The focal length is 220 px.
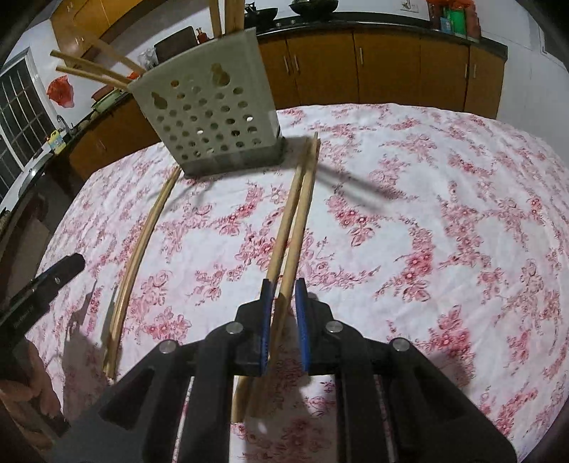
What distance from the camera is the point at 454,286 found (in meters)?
0.111

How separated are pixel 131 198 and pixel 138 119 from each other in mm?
1638

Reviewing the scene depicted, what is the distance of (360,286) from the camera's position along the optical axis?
5.19 inches

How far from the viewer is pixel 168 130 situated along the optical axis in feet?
0.639

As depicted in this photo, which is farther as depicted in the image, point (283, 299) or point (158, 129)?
point (158, 129)

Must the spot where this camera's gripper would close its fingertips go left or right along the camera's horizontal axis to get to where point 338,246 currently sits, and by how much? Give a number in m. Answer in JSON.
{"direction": "right", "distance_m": 0.038}

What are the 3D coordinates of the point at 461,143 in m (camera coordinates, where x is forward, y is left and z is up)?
(0.198, -0.235, 0.117)

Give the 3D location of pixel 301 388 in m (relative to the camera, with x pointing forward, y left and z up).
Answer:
(0.102, -0.011, -0.089)

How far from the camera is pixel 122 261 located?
19.4 centimetres

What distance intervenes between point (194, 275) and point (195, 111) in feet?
0.500

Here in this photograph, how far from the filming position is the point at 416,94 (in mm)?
992

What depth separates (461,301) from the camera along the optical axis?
0.104m

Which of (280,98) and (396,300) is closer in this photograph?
(396,300)

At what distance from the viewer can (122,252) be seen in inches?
8.03

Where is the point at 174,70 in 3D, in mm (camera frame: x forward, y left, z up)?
(134, 95, 141)

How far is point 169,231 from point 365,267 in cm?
18.4

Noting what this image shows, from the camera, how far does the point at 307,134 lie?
251 mm

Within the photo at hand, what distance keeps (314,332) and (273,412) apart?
0.232ft

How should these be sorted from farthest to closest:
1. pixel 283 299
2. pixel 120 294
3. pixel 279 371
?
pixel 120 294 → pixel 283 299 → pixel 279 371

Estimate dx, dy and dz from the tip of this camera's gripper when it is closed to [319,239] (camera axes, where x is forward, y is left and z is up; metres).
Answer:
(0.031, -0.025, 0.031)

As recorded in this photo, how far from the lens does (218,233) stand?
0.605 feet

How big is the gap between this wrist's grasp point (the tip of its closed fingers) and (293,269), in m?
0.024

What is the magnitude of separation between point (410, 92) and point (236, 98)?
4.605 feet

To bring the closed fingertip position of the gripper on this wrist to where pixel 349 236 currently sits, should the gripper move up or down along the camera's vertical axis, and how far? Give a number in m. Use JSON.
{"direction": "up", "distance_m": 0.033}

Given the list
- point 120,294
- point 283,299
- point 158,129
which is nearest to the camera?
point 283,299

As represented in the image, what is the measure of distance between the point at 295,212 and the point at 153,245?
147 millimetres
